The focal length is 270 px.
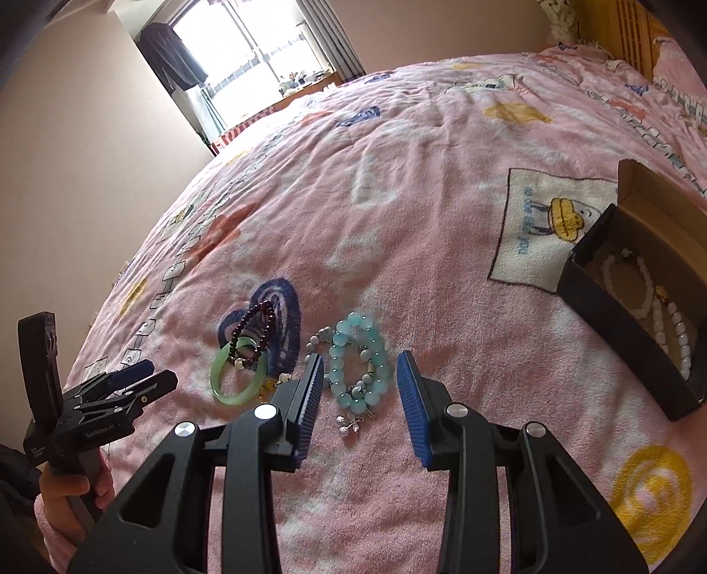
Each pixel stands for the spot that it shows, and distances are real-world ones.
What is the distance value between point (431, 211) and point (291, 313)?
17.2 cm

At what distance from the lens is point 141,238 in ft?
4.463

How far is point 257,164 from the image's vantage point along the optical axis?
61.5 centimetres

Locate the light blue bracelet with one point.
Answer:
[337, 353]

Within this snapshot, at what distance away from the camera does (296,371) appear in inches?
9.10

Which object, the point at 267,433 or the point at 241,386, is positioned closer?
the point at 267,433

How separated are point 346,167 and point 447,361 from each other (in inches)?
13.85

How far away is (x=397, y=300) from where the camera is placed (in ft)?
0.717

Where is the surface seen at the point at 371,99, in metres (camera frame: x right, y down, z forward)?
(0.043, -0.555, 0.644)

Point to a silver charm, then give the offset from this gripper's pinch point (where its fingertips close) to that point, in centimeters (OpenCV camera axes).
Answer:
(351, 424), offset (-0.5, 6.2, 5.4)

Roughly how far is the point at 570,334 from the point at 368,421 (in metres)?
0.156

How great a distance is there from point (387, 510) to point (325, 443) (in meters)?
0.070

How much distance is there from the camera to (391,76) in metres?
0.858

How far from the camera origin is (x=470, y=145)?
320 millimetres

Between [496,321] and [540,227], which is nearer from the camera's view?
[496,321]

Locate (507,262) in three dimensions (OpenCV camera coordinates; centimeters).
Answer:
(12.1, -2.3, 19.4)

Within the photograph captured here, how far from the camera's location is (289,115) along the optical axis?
3.112 feet

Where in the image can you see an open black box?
(619,326)

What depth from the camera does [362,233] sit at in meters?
0.280

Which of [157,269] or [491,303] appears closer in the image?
[491,303]
